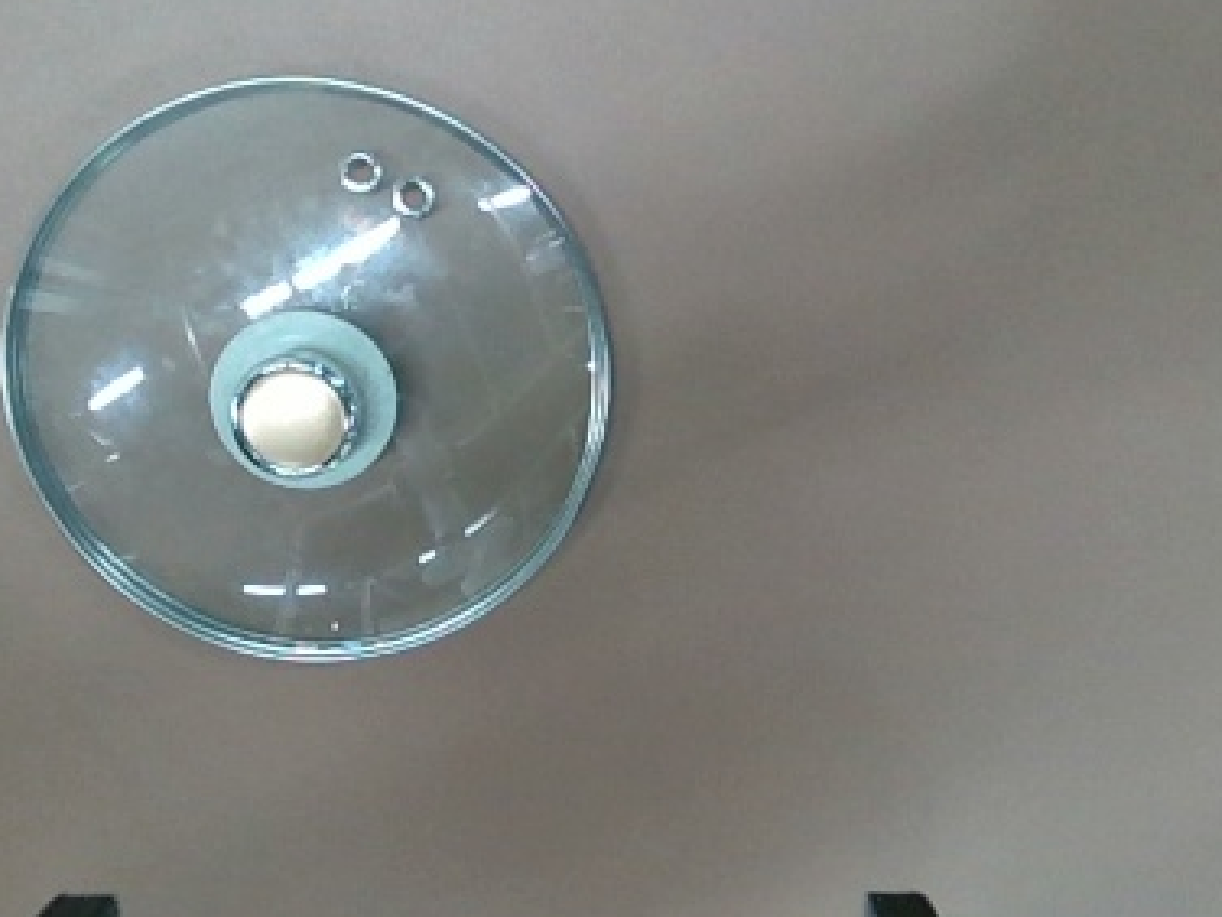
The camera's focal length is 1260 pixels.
If I'm looking through this camera, how far away is the lid?
The camera is 0.519 m from the lid.
Determine the physical width of the lid.
Probably around 0.239 m.
